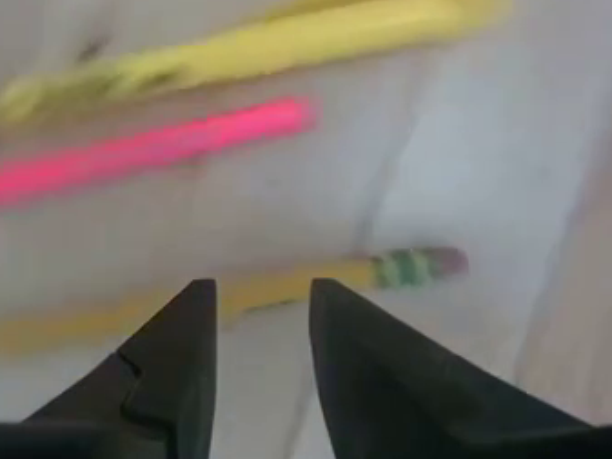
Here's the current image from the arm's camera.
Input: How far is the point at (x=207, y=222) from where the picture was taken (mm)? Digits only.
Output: 141
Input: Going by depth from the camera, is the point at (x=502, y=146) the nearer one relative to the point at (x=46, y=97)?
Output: No
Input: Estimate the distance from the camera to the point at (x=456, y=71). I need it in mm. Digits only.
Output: 147
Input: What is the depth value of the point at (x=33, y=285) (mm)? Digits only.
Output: 136
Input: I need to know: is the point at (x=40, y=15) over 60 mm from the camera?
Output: Yes
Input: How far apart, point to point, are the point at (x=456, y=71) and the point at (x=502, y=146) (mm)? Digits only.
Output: 21
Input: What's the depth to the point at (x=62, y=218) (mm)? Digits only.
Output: 135
